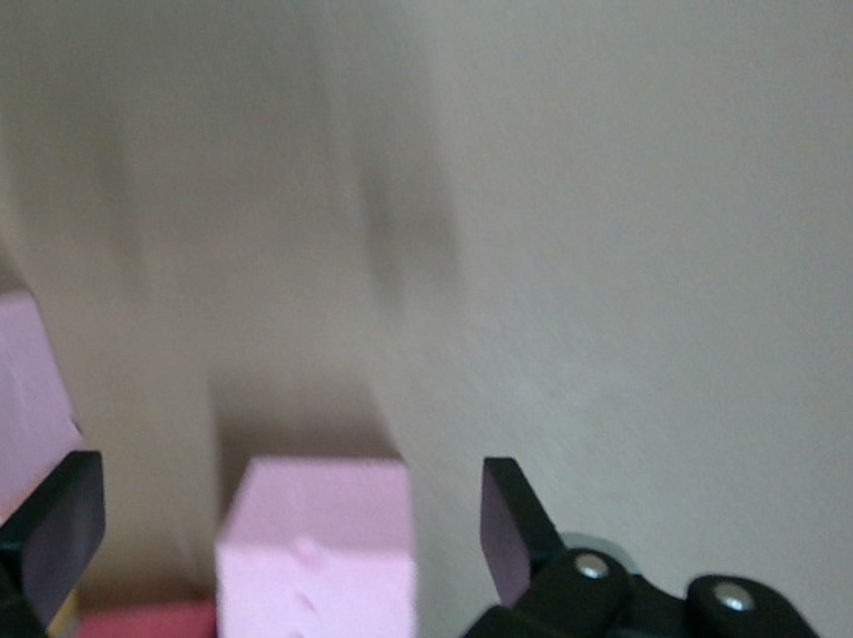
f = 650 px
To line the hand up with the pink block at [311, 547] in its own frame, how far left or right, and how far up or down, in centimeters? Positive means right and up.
0.3, -3.0
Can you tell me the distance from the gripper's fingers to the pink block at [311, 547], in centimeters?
3.9
